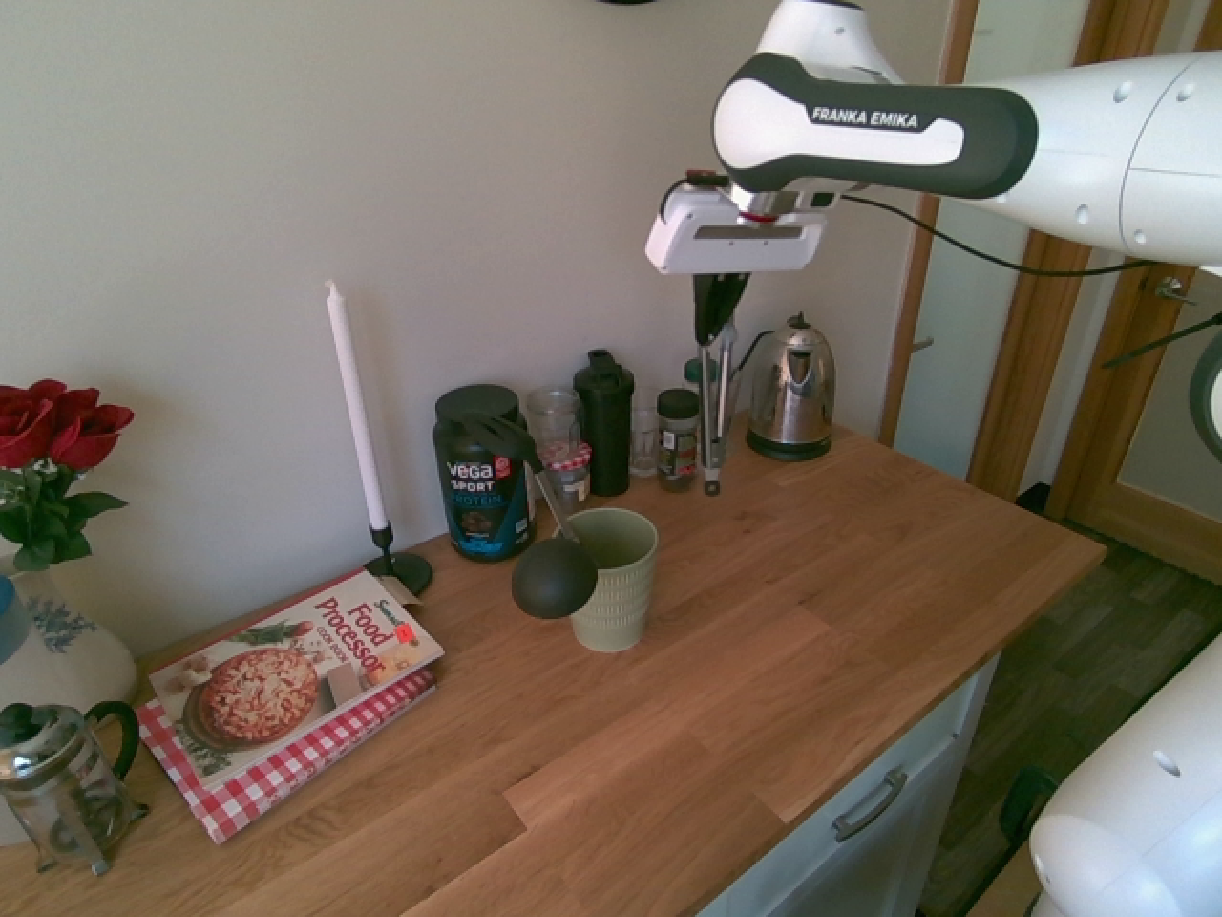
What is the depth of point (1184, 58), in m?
0.415
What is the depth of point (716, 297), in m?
0.826
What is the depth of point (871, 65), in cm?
61.7
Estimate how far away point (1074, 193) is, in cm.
44.7
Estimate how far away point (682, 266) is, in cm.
76.6
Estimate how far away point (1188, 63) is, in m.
0.419
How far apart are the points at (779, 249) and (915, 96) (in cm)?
32.3
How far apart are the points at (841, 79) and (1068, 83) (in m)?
0.188
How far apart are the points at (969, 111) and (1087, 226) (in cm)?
10.0
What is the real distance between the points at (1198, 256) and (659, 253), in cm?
44.8
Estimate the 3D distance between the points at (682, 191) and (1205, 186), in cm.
42.4
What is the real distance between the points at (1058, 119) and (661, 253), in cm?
37.9
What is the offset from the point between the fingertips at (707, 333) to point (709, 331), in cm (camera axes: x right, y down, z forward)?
0.0, 0.1, -1.8
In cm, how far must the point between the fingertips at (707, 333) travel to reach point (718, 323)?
2.4
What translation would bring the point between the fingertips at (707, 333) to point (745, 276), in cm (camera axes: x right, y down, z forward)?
3.5, -5.3, -5.5
